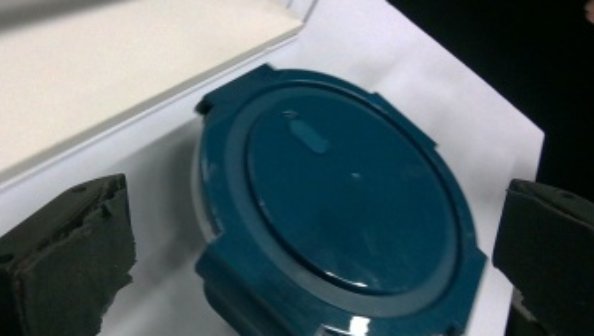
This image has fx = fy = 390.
how far is it the surface at [4, 124] to the container at [335, 206]
Measure in millimetres. Leave out the unit.
163
Which is the closer of the two, the surface at [391, 195] or the surface at [479, 152]?
surface at [391, 195]
How far away from the viewer does the container at [335, 206] sit, in millimetres? Leave out the unit.
167
How far apart, point to point, are the surface at [400, 59] and the surface at [124, 110], in millimetres? Leave out the unit.
306
What's the camera depth reading for the surface at [221, 292], in millimetres? Leave out the unit.
137
distance camera the surface at [340, 22]
Measure in millimetres. Leave out the unit.
411
What is the distance between the camera and the surface at [4, 124], in millimetres? Leave out the unit.
179
Depth-wise, how much farther is the surface at [400, 59] than the surface at [124, 110], in millimetres? Leave out the unit.
206
